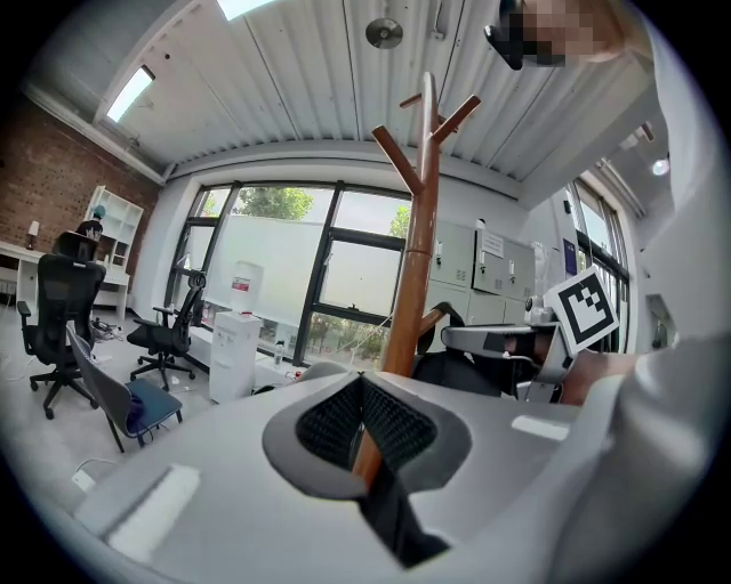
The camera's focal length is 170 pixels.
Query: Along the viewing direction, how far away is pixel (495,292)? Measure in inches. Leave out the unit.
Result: 40.0
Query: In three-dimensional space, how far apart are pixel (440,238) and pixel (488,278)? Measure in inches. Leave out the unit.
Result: 17.0
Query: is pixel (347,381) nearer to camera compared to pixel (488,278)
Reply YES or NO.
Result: YES
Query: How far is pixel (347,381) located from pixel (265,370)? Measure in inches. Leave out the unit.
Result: 70.7
